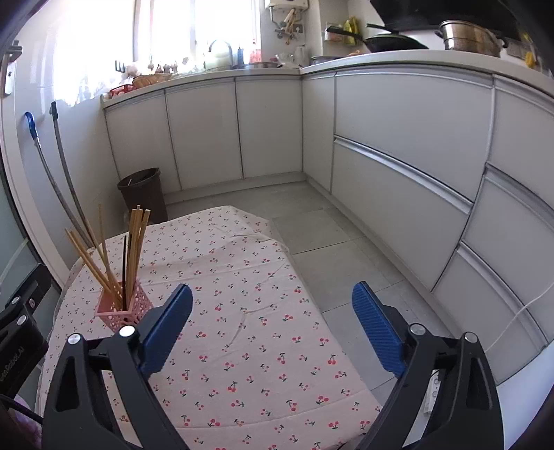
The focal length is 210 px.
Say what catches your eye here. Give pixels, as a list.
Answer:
- basket [125,310]

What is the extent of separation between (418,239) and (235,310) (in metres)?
0.579

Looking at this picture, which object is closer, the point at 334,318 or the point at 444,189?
the point at 444,189

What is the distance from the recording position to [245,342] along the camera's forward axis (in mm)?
300

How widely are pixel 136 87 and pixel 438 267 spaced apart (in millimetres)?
1690

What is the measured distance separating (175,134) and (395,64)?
1.125 meters

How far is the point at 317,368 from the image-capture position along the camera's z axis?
0.257m

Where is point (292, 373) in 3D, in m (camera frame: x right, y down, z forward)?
(0.024, 0.213, 0.253)

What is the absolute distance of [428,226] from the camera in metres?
0.522

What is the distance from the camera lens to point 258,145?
4.077ft

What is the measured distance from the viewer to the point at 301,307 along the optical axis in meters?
0.355

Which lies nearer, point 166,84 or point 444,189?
point 444,189

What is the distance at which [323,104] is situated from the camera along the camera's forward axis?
947mm

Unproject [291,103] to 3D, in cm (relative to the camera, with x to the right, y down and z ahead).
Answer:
(9.1, -73.5, 114.6)

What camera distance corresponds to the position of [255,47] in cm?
129.6

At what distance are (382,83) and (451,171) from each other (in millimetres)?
377

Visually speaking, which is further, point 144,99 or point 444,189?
point 144,99

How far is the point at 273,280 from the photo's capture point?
1.351 ft
